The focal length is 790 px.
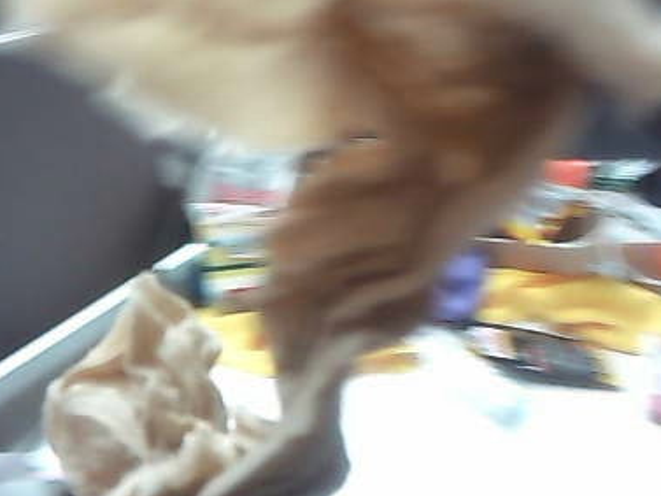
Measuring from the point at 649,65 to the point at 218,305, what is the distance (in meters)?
0.82

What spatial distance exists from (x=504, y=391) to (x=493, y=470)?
9.9 cm

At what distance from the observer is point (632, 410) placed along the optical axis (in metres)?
0.82

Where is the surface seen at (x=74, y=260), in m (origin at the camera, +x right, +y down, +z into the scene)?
(-0.281, 0.014, 0.859)

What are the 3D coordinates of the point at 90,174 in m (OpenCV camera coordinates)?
(-0.259, -0.079, 0.842)

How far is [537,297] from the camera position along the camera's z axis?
946 mm

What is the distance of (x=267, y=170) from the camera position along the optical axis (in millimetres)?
910

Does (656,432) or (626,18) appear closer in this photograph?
(626,18)

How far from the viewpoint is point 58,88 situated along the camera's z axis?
77.1cm

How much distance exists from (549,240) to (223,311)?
38.7 centimetres

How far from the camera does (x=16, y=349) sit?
0.82 meters

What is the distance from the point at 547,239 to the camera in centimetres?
94.5

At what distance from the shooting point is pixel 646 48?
9.6cm

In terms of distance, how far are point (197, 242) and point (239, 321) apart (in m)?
0.17

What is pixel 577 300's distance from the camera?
943 millimetres

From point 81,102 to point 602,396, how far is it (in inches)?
24.15

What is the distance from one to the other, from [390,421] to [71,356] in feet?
1.15

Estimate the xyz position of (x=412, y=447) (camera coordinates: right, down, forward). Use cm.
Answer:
(7.6, 18.7, 75.9)

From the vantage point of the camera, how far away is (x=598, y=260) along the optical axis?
3.159 ft

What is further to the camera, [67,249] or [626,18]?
[67,249]
